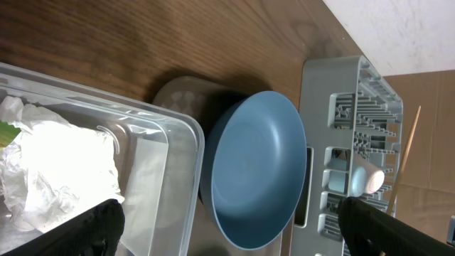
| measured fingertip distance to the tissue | 13.4 centimeters |
